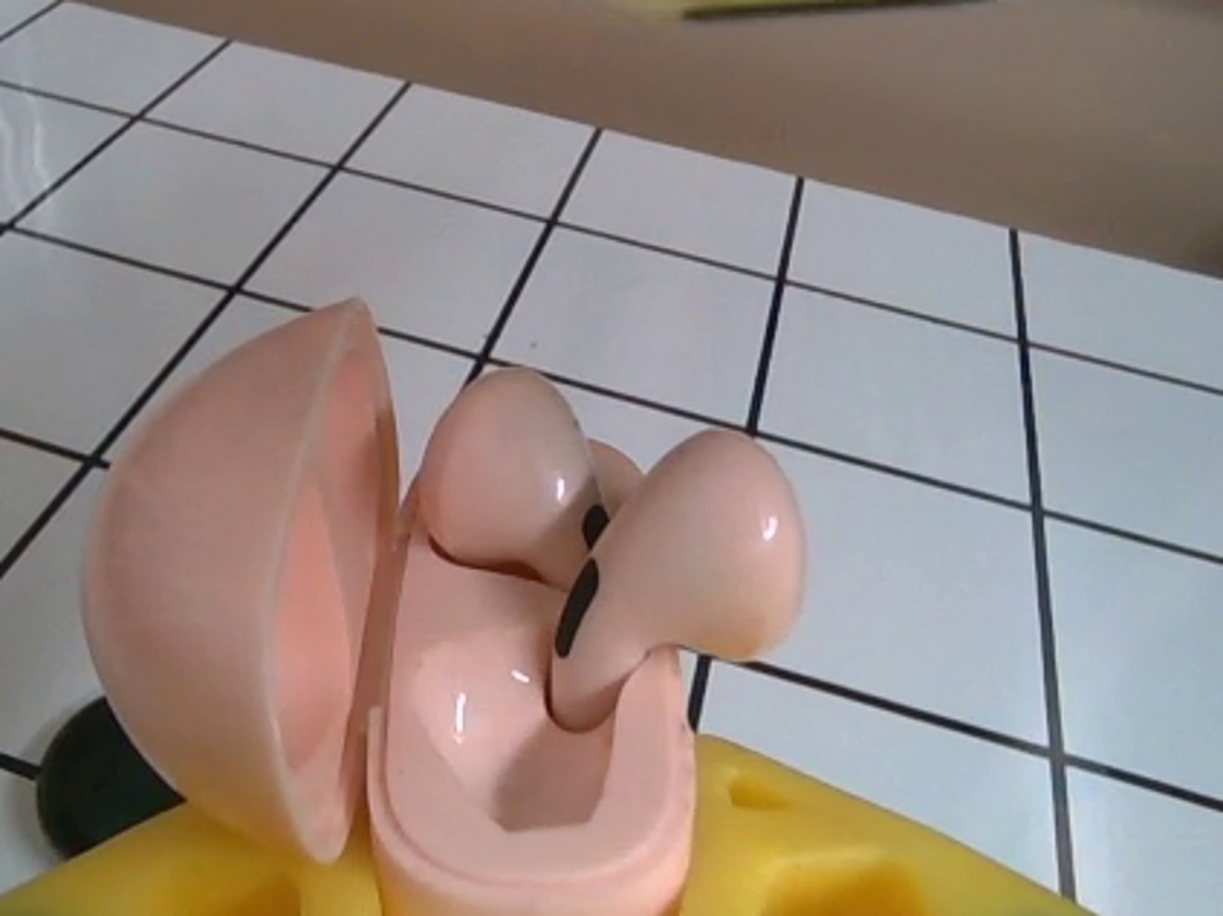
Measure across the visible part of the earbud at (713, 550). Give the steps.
Actual span ~ 1.7 cm
Edge pixels: (561, 617), (800, 513)
Span in pixels = sqrt((800 - 561)**2 + (617 - 513)**2) = 261 px
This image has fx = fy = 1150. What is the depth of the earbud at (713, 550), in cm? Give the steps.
Depth = focal length * actual span / span in pixels = 1150 * 1.7 / 261 = 7.5 cm
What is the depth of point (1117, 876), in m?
0.292
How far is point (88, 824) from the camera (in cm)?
25.9
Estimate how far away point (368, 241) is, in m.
0.472
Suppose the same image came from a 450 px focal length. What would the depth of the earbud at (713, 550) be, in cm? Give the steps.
Depth = focal length * actual span / span in pixels = 450 * 1.7 / 261 = 2.9 cm
